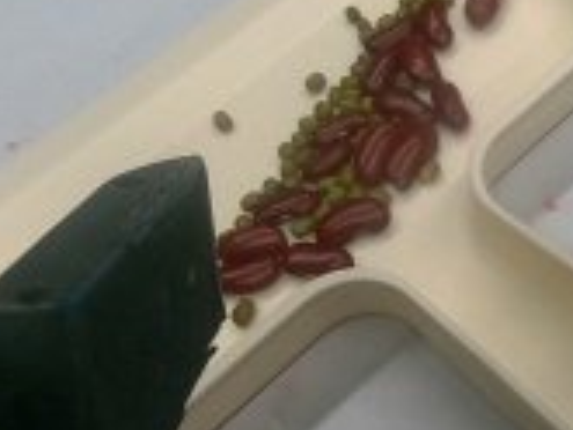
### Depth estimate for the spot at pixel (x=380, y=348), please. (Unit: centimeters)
15.3 cm.

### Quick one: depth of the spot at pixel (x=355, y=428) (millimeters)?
146 mm.

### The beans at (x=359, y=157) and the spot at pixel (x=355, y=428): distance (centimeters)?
6.2 cm.

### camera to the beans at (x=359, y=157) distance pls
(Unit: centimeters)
17.5 cm.

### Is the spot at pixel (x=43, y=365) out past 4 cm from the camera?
Yep.

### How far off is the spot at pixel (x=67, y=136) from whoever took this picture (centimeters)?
21.7 cm.

